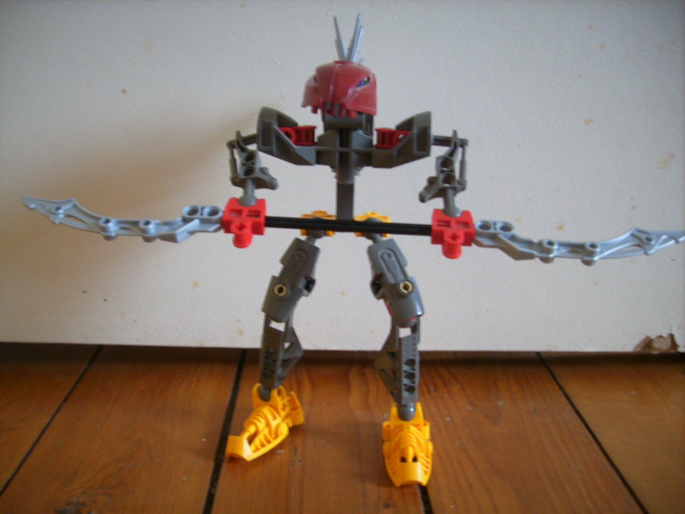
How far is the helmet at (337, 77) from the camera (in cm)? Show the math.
Endpoints: (335, 17), (335, 115)
Physical size ~ 4.1 cm
Size in pixels = 115 - 17 = 98 px
Focal length ~ 630 px
Depth = focal length * physical size / size in pixels = 630 * 4.1 / 98 = 26.4 cm
